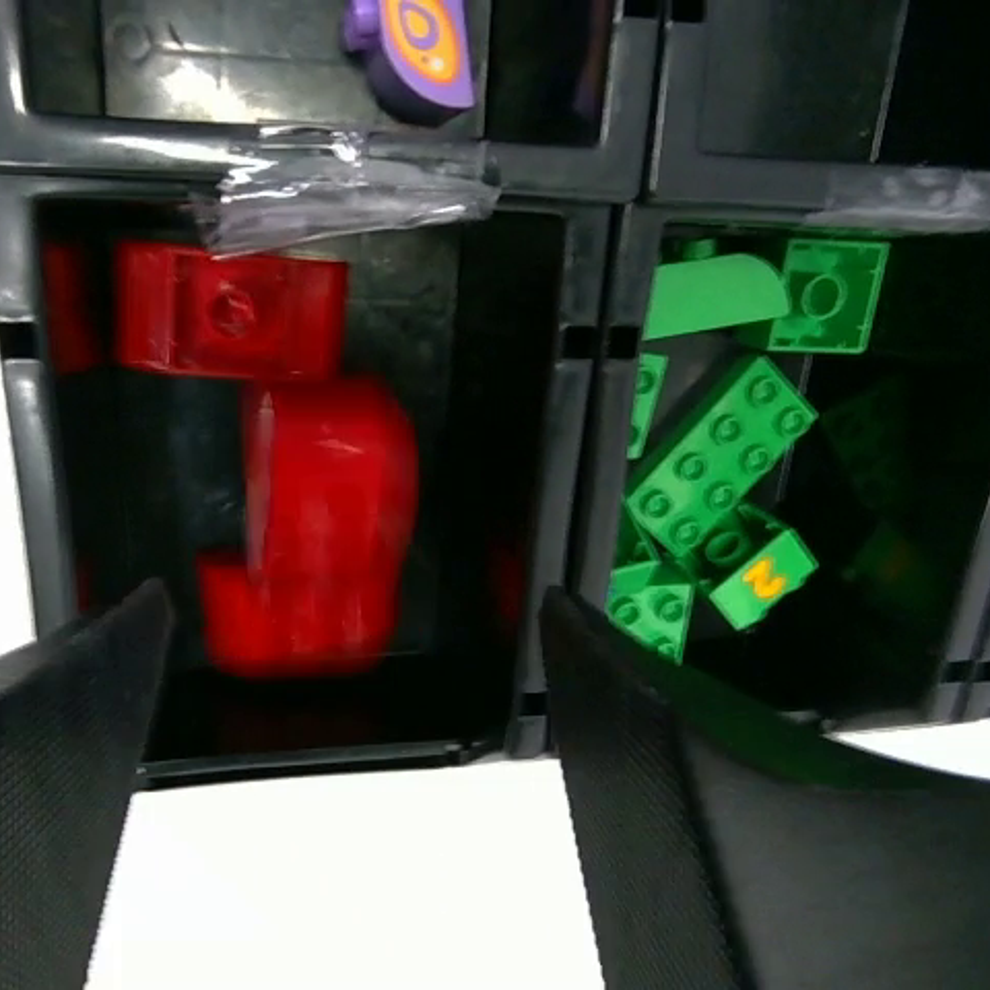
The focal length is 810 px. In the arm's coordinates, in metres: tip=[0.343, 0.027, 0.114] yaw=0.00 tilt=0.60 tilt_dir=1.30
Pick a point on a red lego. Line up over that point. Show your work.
Red lego: pixel (201, 314)
Where the gripper would land: (319, 496)
Error right in the picture ≈ -0.028 m
Error up in the picture ≈ 0.046 m
Picture right, in the arm's axes = (cos(yaw), sin(yaw)) = (cos(0.00), sin(0.00)) = (1.000, 0.000)
Picture up, in the arm's axes = (-sin(yaw), cos(yaw)) = (0.000, 1.000)
Move = error right × picture right + error up × picture up = -0.028 × (1.000, 0.000) + 0.046 × (0.000, 1.000) = (-0.028, 0.046) m
Target = tip + move = (0.343, 0.027) + (-0.028, 0.046) = (0.315, 0.073) m
Length of the move = √((-0.028)² + 0.046²) = 0.054 m
Lined up to begin with (within 0.02 m)? 0.054 ≥ 0.02, so no
